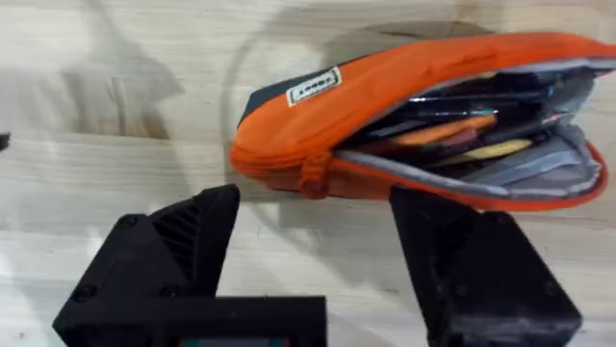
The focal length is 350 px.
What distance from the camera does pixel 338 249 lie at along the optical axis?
30.0cm

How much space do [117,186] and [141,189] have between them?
0.020m

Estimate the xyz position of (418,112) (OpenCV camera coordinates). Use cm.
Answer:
(6.9, -3.7, 23.1)

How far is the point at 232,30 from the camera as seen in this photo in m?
0.256

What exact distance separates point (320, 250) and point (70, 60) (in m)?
0.245

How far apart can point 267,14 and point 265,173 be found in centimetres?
12.3

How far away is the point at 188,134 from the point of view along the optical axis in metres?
0.278

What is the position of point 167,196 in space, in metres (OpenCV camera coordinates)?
(-0.120, 0.023, 0.292)

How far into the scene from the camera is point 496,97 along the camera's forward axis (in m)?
0.229

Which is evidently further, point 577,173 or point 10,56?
point 10,56

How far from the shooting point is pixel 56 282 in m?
0.319

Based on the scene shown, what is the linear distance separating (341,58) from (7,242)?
328 millimetres

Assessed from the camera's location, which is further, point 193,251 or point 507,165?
point 507,165

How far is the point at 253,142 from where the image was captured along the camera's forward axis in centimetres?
20.8

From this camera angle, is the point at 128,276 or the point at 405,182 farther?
the point at 405,182

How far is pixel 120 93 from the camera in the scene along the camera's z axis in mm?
271

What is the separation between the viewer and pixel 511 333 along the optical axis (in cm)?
8.7

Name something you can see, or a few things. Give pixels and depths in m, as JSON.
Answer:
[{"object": "bag", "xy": [404, 116], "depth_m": 0.233}]
